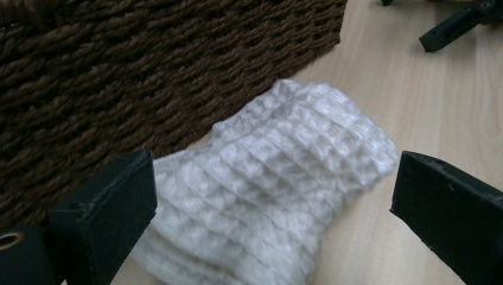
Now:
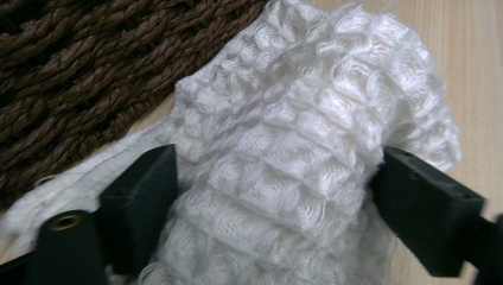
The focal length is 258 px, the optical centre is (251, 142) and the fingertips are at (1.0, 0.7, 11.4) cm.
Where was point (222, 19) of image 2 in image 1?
[247, 86]
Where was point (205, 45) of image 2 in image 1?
[237, 101]
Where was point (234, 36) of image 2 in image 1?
[252, 99]
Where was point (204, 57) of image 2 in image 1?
[235, 107]
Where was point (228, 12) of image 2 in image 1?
[251, 82]
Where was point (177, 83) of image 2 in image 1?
[213, 125]
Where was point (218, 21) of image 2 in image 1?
[245, 87]
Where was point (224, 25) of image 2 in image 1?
[249, 89]
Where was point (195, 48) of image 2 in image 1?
[230, 102]
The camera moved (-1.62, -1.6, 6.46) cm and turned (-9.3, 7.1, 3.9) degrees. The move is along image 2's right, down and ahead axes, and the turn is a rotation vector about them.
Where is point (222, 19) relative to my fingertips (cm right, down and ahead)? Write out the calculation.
Same point in image 1: (247, 86)
Lens distortion: small
Without the rotation = (247, 86) rotated by (9.3, -7.1, -3.9) degrees = (208, 41)
Shift in y = 41 - 19 = 22 px
Pixels from centre = 41 - 142 = -101 px
Depth = (focal length * move down - pixels from centre * move ahead) / shift = (258 * (-1.6) - (-101) * 6.46) / 22 = (-412.8 - (-652.46)) / 22 = 239.66 / 22 = 10.9 cm
Right of the camera = (x - centre x) * depth / focal length = (222 - 251) * 10.9 / 258 = -1.2 cm
Down from the camera = (y - centre y) * depth / focal length = (19 - 142) * 10.9 / 258 = -5.2 cm
Offset = (right, down, depth) - fingertips = (-1.2, -5.2, 10.9) - (1.0, 0.7, 11.4) = (-2.2, -5.9, -0.5) cm
Would closing now pinch that exact spot? no
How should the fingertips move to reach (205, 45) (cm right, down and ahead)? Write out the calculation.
Same point in image 1: (237, 101)
Lens distortion: small
Without the rotation = (237, 101) rotated by (9.3, -7.1, -3.9) degrees = (199, 58)
Shift in y = 58 - 45 = 13 px
Pixels from centre = 58 - 142 = -84 px
Depth = (focal length * move down - pixels from centre * move ahead) / shift = (258 * (-1.6) - (-84) * 6.46) / 13 = (-412.8 - (-542.64)) / 13 = 129.84 / 13 = 10.0 cm
Right of the camera = (x - centre x) * depth / focal length = (205 - 251) * 10.0 / 258 = -1.8 cm
Down from the camera = (y - centre y) * depth / focal length = (45 - 142) * 10.0 / 258 = -3.8 cm
Offset = (right, down, depth) - fingertips = (-1.8, -3.8, 10.0) - (1.0, 0.7, 11.4) = (-2.8, -4.5, -1.4) cm
Would closing now pinch that exact spot? no
